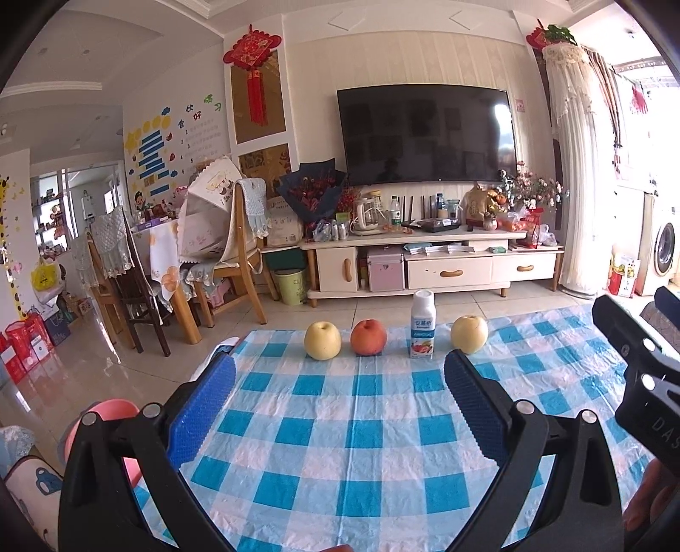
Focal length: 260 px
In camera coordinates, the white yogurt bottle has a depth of 47.5 cm.
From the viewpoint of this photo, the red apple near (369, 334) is 52.7 cm away.
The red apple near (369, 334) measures 7.6 cm across.
